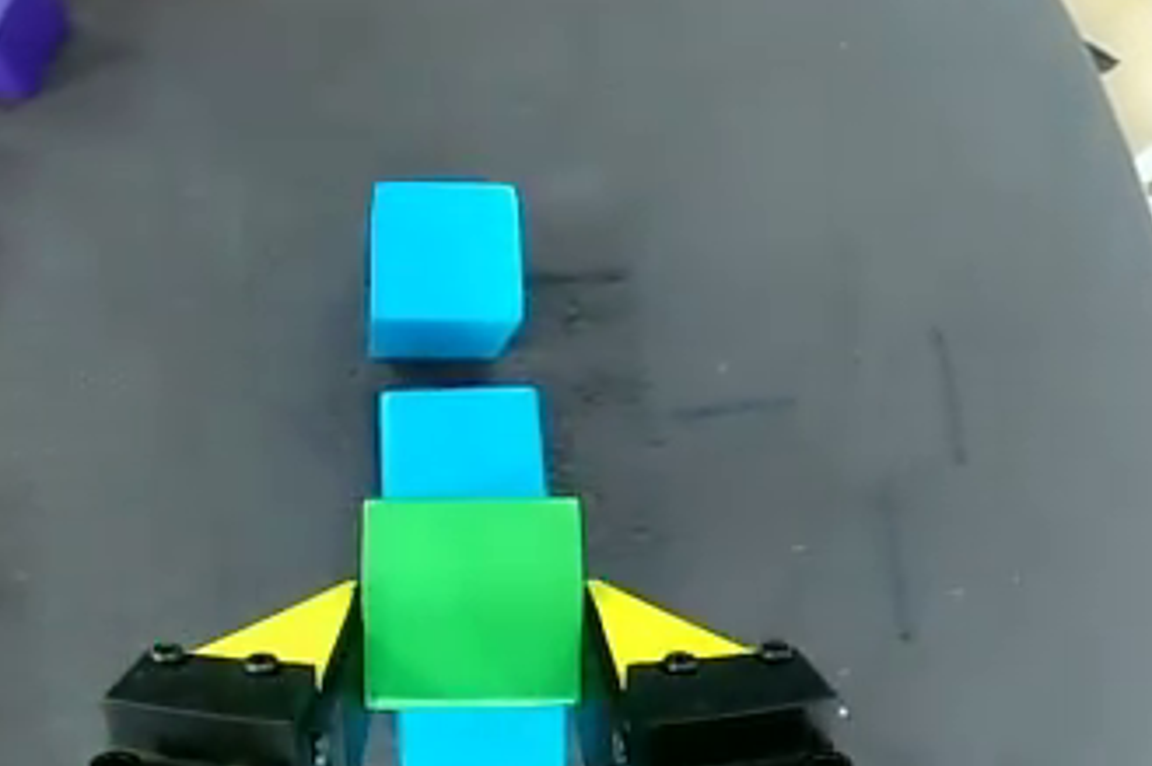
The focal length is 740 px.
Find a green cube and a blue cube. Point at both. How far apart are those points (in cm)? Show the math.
Green cube: at (470, 585), depth ≈ 9.6 cm
Blue cube: at (442, 236), depth ≈ 14.7 cm
Difference in the image plane ≈ 5.3 cm
Depth difference = 14.7 − 9.6 = 5.1 cm
Distance = √(difference in the image plane² + depth difference²) = √(5.3² + 5.1²) = 7.4 cm
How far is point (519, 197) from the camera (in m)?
0.185
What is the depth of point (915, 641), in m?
0.166
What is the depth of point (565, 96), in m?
0.197
